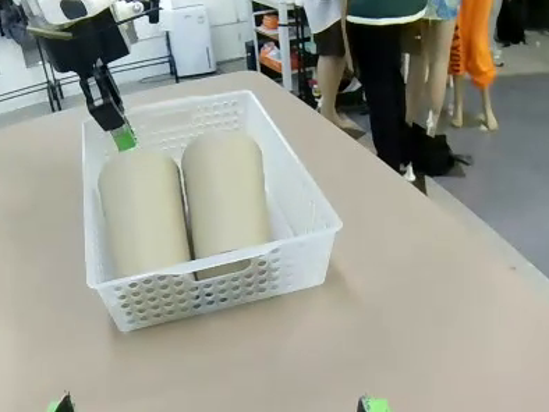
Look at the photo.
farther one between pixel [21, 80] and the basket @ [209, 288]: pixel [21, 80]
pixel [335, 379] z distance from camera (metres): 0.4
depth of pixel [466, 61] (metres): 2.7
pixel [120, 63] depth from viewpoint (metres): 3.8
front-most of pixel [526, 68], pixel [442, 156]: pixel [442, 156]
